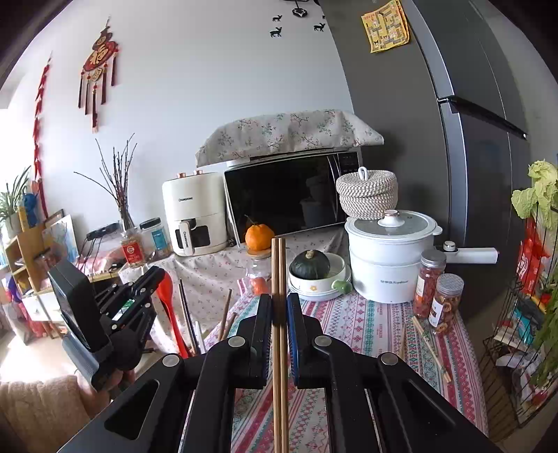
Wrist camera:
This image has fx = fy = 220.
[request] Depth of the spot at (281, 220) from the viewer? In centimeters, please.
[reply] 70.0
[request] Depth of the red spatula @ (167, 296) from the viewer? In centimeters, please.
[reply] 26.1
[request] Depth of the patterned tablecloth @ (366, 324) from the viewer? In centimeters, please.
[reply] 42.4
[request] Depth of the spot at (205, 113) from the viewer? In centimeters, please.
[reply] 81.4
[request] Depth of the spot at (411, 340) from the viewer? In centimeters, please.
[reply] 34.3
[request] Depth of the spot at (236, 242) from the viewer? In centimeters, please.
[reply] 72.4
